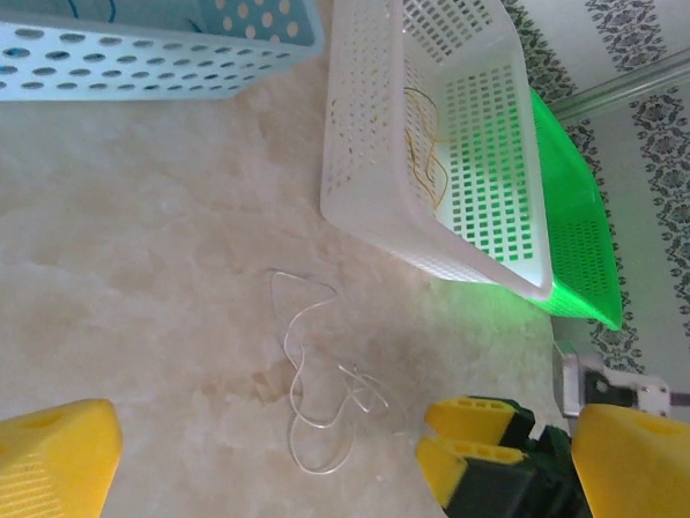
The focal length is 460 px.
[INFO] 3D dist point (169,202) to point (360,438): 22.1 cm
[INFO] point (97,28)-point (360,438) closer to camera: point (97,28)
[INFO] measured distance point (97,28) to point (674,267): 82.5 cm
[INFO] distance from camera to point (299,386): 31.3 cm
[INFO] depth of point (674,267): 71.3 cm
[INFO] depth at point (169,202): 26.7 cm
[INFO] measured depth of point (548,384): 67.8 cm
